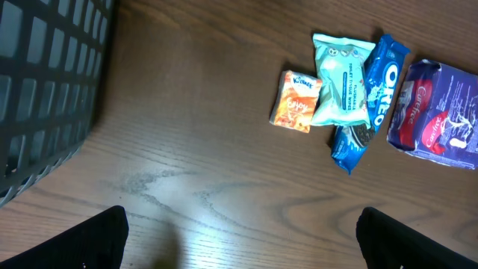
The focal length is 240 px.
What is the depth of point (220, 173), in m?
0.34
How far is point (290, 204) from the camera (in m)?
0.36
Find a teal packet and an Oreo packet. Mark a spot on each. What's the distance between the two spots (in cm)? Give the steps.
Teal packet: pixel (342, 53), depth: about 31.0 cm
Oreo packet: pixel (384, 64), depth: about 32.4 cm
Offset across the image: about 6.3 cm
Depth offset = 32.4 - 31.0 = 1.4 cm
Straight-line distance = sqrt(offset across the image^2 + depth offset^2) = sqrt(6.3^2 + 1.4^2) = 6.5 cm
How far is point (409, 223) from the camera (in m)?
0.40
